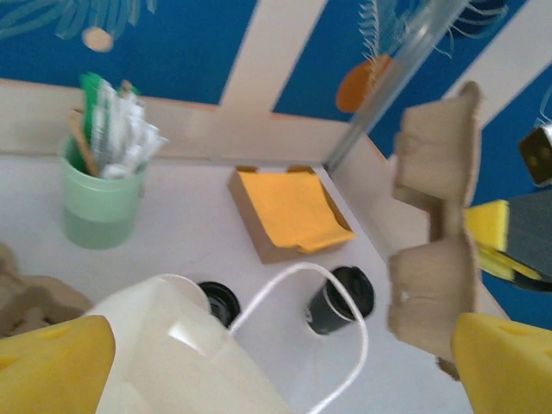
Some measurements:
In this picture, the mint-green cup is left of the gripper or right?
Left.

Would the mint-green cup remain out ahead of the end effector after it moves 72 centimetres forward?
No.

